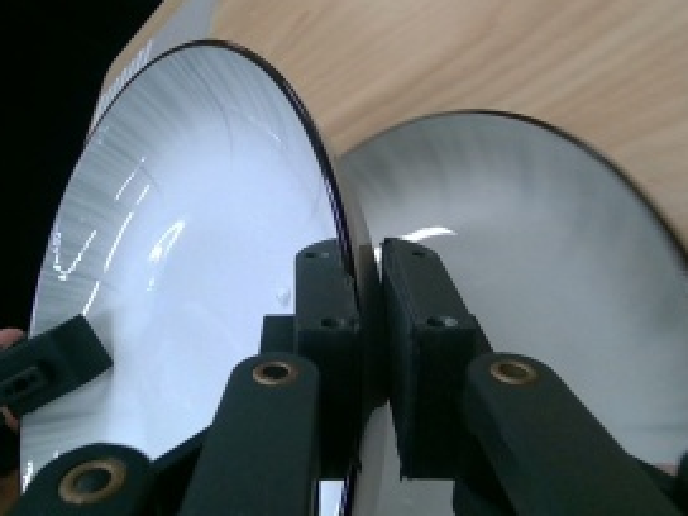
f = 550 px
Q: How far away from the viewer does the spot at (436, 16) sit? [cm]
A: 25.3 cm
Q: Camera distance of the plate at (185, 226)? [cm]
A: 18.8 cm
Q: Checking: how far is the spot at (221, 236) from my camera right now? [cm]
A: 17.7 cm
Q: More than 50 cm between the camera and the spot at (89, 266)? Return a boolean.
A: False
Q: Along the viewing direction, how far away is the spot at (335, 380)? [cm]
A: 7.8 cm
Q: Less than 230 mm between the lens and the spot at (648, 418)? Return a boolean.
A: True
